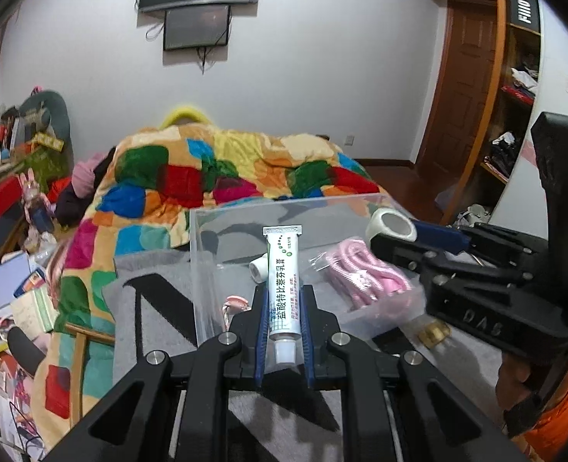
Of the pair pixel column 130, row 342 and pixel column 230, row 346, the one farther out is pixel column 130, row 342.
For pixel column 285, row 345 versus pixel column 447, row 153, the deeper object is pixel column 447, row 153.
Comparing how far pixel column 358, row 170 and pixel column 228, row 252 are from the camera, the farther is pixel column 358, row 170.
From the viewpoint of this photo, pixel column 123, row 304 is 21 centimetres away.
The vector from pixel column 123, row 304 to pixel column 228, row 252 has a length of 14 centimetres.
